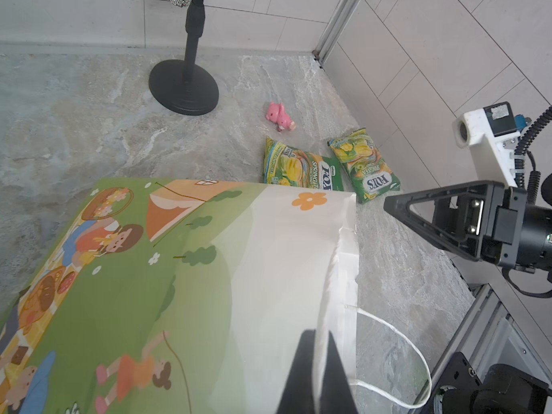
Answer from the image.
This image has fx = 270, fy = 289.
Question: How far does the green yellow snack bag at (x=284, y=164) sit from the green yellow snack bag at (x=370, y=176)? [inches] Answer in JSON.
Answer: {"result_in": 7.9}

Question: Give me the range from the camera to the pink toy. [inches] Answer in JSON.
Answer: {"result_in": 21.9}

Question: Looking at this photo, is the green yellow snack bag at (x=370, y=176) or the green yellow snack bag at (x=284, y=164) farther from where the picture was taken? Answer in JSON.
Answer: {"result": "green yellow snack bag at (x=370, y=176)"}

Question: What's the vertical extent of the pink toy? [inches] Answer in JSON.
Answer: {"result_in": 0.8}

